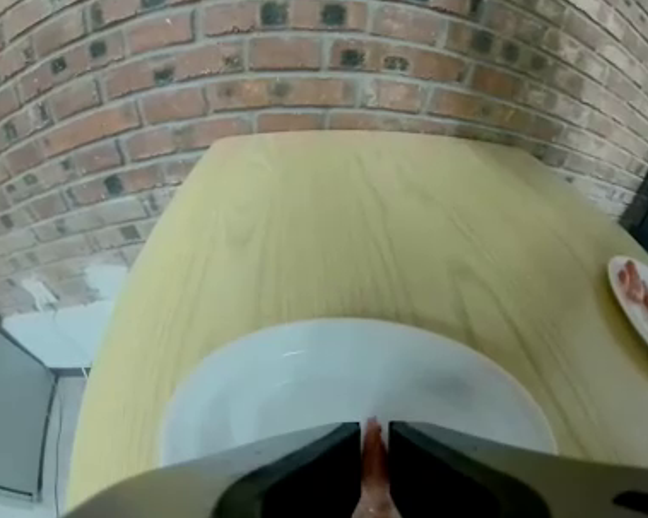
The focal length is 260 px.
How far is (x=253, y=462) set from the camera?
0.06 m

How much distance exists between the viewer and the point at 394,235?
0.698 ft

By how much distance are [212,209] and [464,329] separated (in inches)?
9.66

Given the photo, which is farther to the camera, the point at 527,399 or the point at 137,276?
the point at 137,276

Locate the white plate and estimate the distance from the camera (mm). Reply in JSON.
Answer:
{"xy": [281, 385], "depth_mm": 120}

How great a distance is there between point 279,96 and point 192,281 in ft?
1.17

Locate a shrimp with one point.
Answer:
(373, 498)

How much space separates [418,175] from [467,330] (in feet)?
0.74

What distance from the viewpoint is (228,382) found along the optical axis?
4.62 inches

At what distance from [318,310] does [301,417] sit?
6.5cm

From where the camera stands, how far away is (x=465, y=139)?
1.483 feet

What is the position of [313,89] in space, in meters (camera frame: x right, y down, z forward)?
(-0.024, -0.278, 0.398)

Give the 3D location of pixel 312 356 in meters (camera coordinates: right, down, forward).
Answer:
(-0.007, 0.050, 0.127)

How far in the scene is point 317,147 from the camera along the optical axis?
0.37m

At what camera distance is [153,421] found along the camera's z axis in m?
0.11

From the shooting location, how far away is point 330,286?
0.17 meters

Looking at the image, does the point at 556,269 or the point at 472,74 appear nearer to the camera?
the point at 556,269

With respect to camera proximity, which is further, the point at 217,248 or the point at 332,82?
the point at 332,82

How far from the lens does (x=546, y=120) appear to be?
418 millimetres
